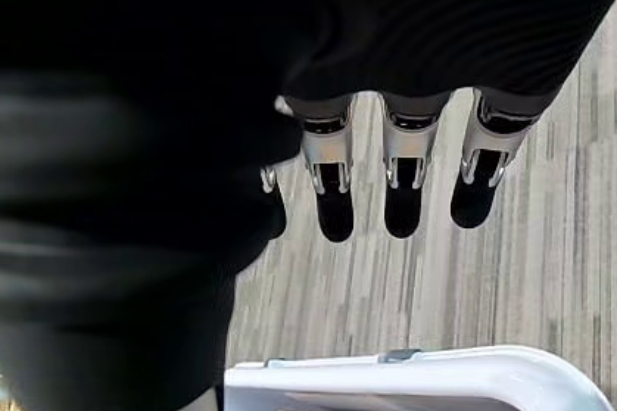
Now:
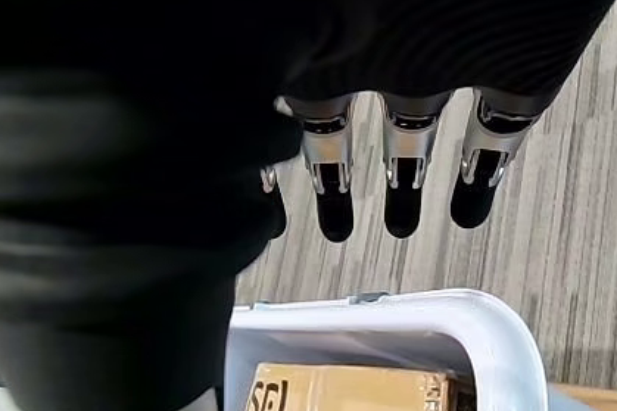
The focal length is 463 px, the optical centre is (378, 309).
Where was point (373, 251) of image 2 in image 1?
[380, 286]
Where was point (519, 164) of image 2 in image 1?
[524, 188]
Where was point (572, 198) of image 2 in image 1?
[583, 220]
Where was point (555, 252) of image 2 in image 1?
[572, 276]
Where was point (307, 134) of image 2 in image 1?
on the gripper
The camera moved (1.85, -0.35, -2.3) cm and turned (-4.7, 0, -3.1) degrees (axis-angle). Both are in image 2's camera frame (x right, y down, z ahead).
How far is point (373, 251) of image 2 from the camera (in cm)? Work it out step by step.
Same point in image 1: (380, 286)
Lens distortion: small
With the camera's turn undone = (380, 286) rotated by (4.7, 0, 3.1) degrees = (382, 248)
Disparity in x = 382 − 373 = 9 px, too small to triangulate
Depth ≈ 97.9 cm
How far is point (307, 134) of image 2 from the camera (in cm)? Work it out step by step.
Same point in image 1: it moves with the camera, so can't triangulate
Depth ≈ 14.2 cm
